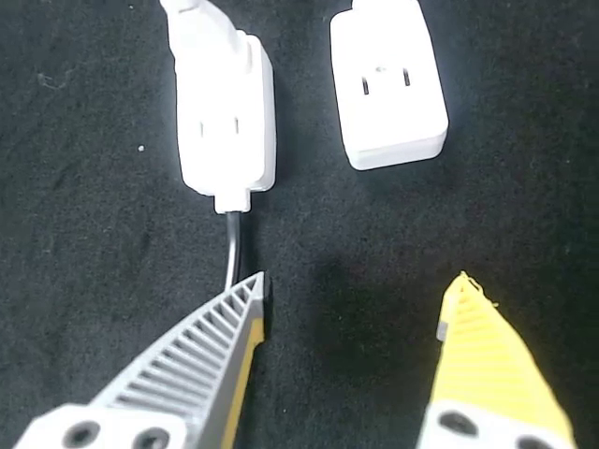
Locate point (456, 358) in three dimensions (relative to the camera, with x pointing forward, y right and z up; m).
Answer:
(0.098, 0.038, -0.032)

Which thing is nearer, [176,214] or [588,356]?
[588,356]

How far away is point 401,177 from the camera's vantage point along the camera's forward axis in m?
0.141

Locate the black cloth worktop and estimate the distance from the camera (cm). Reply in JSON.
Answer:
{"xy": [84, 214], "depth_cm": 16.1}

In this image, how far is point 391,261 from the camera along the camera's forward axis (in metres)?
0.138

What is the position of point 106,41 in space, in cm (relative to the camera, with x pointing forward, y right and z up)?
(17.1, -7.3, 7.1)

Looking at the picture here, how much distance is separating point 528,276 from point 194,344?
101 millimetres

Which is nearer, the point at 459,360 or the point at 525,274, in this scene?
the point at 459,360

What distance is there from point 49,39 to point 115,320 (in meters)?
0.119

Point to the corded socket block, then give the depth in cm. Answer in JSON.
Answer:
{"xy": [225, 121], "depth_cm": 13.4}

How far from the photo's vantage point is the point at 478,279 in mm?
132

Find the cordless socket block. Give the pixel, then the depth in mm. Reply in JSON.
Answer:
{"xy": [389, 84], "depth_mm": 125}

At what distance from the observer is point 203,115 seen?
135 mm

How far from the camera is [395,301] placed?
13.6cm

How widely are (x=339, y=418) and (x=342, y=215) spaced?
0.212ft

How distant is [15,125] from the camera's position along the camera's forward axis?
173 mm

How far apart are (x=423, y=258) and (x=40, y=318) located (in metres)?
0.139

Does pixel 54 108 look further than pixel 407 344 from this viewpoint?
Yes

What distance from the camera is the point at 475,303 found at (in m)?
0.111

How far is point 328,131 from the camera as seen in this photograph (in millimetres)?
148
